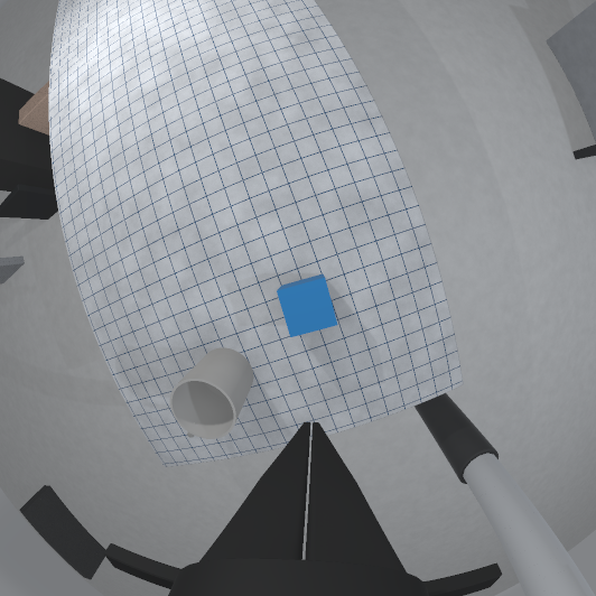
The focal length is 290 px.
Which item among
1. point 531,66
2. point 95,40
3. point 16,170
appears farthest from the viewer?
point 531,66

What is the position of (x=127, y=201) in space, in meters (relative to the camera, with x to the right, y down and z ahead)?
(-0.264, -0.149, 0.378)

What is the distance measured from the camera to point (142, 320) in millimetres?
406

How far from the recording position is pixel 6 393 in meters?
1.335

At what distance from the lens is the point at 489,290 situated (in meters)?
1.073

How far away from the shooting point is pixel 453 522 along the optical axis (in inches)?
51.35

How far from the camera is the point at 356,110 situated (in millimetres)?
344

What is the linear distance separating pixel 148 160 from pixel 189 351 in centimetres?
29.8

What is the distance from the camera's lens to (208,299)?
39.5cm

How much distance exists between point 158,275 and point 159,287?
1.8 centimetres

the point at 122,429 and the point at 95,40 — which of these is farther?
the point at 122,429

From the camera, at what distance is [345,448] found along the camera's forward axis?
1.218m

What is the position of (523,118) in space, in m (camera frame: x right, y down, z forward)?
(1.110, -0.888, 0.925)

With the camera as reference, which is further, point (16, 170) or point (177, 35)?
point (16, 170)

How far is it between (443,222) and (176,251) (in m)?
1.029

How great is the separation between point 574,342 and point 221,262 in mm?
1814

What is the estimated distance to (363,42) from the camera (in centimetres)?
92.1
